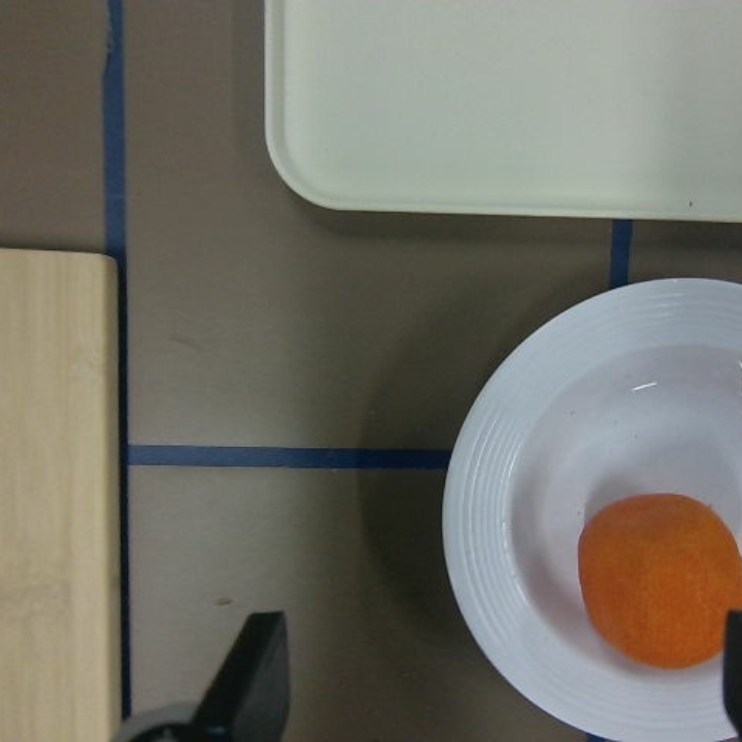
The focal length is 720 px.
**Question:** Which of the white round plate at pixel (705, 390) and the orange at pixel (663, 580) has the smaller distance to the fingertips?
A. the orange
B. the white round plate
**Answer:** A

